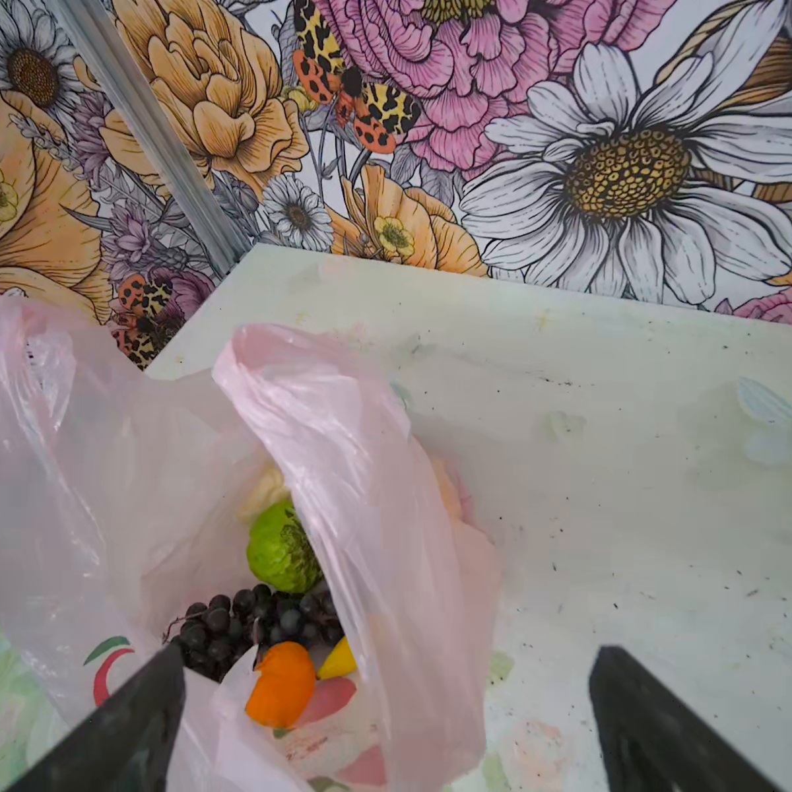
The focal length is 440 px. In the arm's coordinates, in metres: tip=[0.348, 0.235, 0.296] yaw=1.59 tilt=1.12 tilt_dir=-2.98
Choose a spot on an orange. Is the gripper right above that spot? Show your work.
Orange: pixel (289, 678)
Going straight down, the gripper lands at: (497, 739)
Offset right in the image ~ -0.140 m
Offset up in the image ~ 0.035 m
Image right, in the arm's axes = (cos(yaw), sin(yaw)) = (cos(1.59), sin(1.59)) = (-0.019, 1.000)
Image up, in the arm's axes = (-sin(yaw), cos(yaw)) = (-1.000, -0.019)
Move = offset right * image right + offset up * image up = -0.140 * (-0.019, 1.000) + 0.035 * (-1.000, -0.019) = (-0.032, -0.141) m
Goal = tip + move = (0.348, 0.235) + (-0.032, -0.141) = (0.316, 0.094) m
Length of the move = sqrt((-0.032)**2 + (-0.141)**2) = 0.145 m
Lined up (within 0.02 m)? 0.145 >= 0.02, so no
